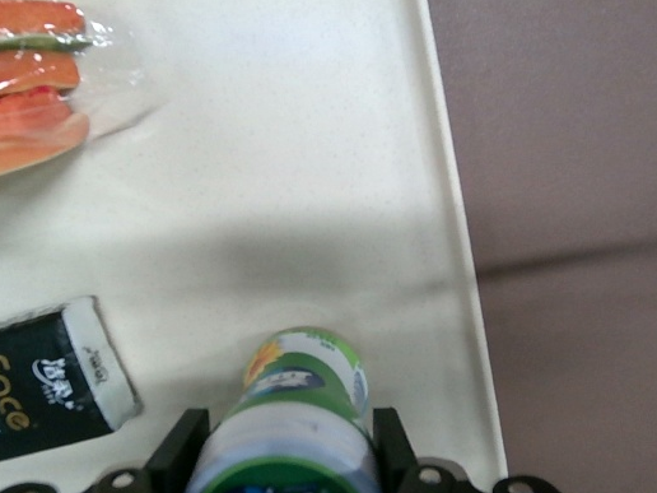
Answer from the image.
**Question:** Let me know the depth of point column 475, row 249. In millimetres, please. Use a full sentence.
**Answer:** Seen from the camera, point column 475, row 249 lies at a depth of 195 millimeters.

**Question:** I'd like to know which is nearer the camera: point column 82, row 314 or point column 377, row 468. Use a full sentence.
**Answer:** Out of point column 82, row 314 and point column 377, row 468, closest to the camera is point column 377, row 468.

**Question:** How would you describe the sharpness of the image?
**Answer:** The image is somewhat soft, and fine details are not crisp.

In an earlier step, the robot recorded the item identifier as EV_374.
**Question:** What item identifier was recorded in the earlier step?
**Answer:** EV_374

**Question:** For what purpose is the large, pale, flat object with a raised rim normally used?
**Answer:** It is normally used for holding or carrying items.

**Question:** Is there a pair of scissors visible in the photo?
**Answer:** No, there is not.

